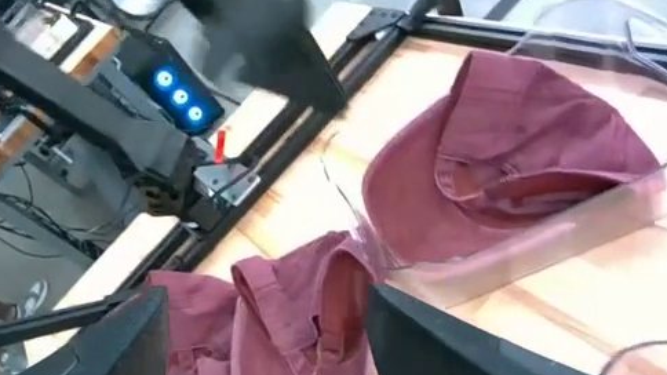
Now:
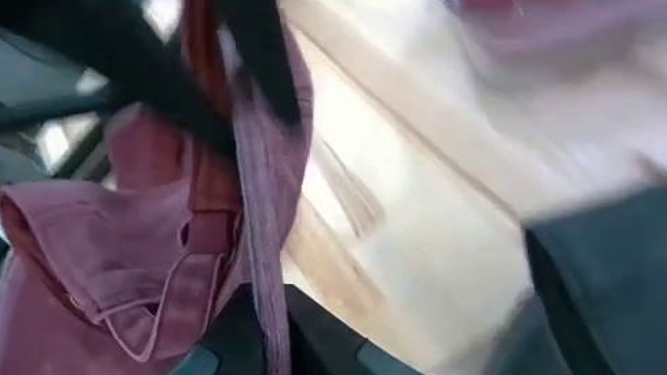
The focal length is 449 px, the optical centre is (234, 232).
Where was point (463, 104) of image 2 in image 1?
hidden
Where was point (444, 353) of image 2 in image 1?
out of view
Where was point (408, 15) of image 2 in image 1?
hidden
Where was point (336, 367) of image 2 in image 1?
on the gripper
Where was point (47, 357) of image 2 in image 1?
out of view
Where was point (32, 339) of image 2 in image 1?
out of view
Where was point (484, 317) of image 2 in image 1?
out of view
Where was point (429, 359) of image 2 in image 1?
out of view
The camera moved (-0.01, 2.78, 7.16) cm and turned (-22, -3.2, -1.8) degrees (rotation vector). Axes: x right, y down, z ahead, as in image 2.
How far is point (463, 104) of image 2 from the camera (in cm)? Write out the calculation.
Same point in image 1: hidden, so can't triangulate
Depth by eye ≈ 33.2 cm
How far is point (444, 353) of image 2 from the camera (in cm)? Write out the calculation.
Same point in image 1: out of view, so can't triangulate
Depth by eye ≈ 30.0 cm
